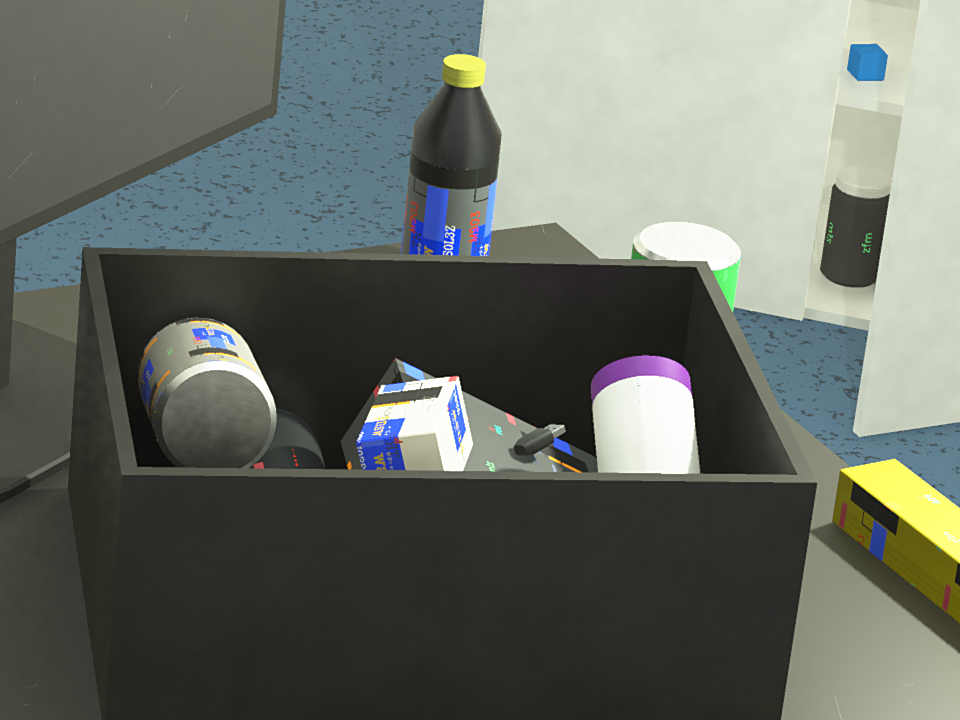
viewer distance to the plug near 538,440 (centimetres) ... 245
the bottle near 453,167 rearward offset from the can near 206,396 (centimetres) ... 43
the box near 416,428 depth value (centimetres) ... 230
